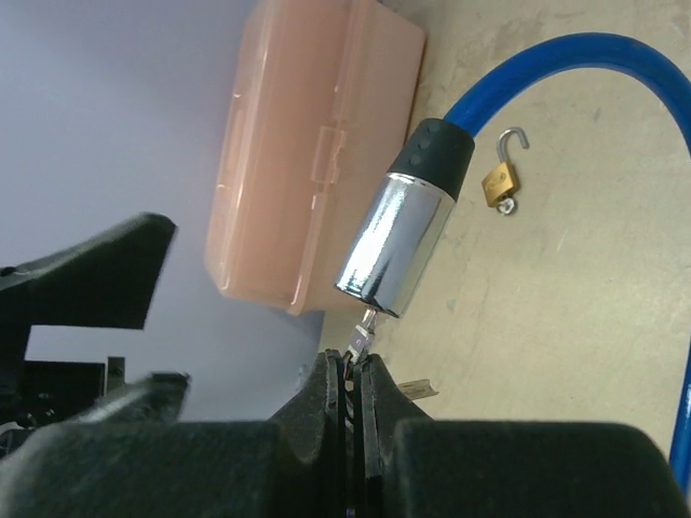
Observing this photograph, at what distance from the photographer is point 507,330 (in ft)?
1.42

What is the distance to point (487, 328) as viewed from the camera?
0.46 m

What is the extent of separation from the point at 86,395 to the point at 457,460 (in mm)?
251

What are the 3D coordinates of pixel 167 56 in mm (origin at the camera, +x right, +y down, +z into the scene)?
(-265, -302, 707)

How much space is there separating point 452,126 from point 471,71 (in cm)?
44.8

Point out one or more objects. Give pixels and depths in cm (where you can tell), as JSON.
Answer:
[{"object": "small key", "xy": [363, 329]}, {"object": "small brass padlock", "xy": [500, 181], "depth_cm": 45.3}]

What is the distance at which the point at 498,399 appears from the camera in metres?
0.43

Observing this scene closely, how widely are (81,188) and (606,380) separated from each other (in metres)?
0.70

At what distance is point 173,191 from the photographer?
2.424 feet

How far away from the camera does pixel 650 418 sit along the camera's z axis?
0.30m

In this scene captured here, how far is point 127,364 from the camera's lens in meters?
0.76

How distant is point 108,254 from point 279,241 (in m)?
0.38

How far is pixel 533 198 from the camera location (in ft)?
1.40

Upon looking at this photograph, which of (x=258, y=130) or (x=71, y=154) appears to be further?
(x=71, y=154)

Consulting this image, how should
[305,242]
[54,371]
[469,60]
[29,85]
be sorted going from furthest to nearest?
[29,85] > [305,242] > [469,60] > [54,371]

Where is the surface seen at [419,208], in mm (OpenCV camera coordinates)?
(22, -15, 137)

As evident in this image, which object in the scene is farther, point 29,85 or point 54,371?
point 29,85

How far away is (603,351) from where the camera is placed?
13.43 inches
